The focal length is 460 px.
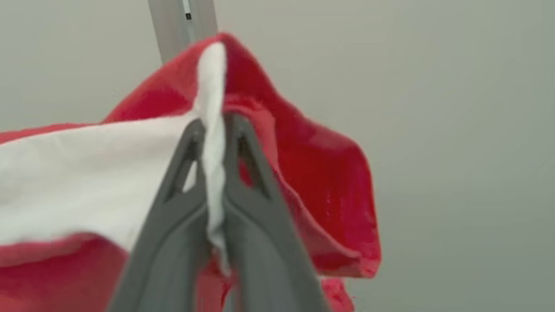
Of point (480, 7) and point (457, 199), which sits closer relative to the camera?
point (480, 7)

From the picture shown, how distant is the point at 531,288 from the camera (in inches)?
24.39

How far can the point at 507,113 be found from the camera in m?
0.506

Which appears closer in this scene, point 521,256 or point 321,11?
point 321,11

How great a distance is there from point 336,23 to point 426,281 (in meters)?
0.354

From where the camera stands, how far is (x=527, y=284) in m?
0.617

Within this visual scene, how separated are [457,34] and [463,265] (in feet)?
0.960

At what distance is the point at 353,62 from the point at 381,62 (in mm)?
28

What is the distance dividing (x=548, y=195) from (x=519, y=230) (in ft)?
0.179

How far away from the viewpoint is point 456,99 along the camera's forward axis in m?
0.506

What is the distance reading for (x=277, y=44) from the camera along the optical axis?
1.661 ft

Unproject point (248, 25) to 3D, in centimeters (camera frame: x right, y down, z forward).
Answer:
(-3.0, -14.3, 49.9)

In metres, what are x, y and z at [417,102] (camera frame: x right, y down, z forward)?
(0.147, -0.058, 0.515)

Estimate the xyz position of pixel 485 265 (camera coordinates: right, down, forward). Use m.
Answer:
(0.244, 0.126, 0.613)

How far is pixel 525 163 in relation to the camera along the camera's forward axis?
53.3 cm

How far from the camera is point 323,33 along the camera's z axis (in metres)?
0.490

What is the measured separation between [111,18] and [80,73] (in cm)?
9.6

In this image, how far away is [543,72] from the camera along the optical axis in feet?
1.568

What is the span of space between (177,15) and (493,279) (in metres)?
0.490

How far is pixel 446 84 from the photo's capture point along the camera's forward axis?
0.499 metres
